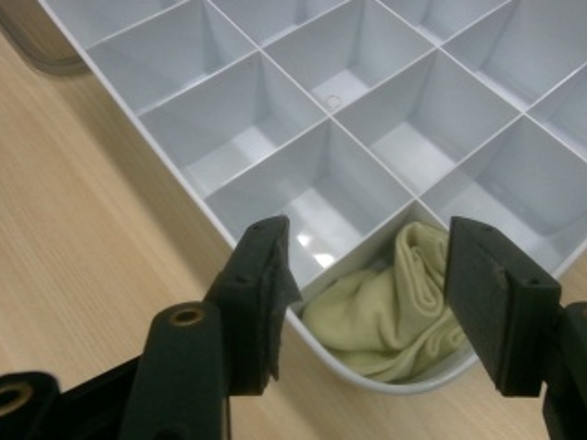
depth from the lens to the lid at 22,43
32.4 centimeters.
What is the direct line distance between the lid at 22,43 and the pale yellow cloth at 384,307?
33.7 centimeters.
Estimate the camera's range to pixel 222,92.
23.0 centimeters.
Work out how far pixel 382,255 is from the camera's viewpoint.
19.8 centimeters.
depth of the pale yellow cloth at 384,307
17.3 centimeters.
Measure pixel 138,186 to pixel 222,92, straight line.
8.3 centimeters.
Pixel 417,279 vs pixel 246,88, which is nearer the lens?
Pixel 417,279.
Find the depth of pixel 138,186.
26.2 centimeters.
